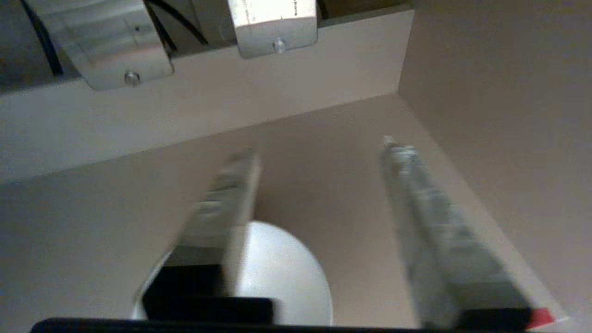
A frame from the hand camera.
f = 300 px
Distance of the point at [278, 120] from the lens (centimeters)? A rough figure will do. Spell it out.
Answer:
thirty-six centimetres
Give me the depth of the point at [553, 281]. (Unit: centimeters) A rough figure will do. Spell it out.
Answer:
twenty-one centimetres
The point at [356, 242] is how far from the camera (centimeters)? A rough figure will do. Spell it out.
Answer:
twenty-six centimetres
Is the distance from the camera to the point at [77, 162] greater than the distance to the point at [333, 300]? Yes or no?
Answer:
yes
From this vantage point, how far off is the dish seen at [281, 278] (centimeters)? A rough figure will do. Spell it out.
Answer:
twenty-one centimetres
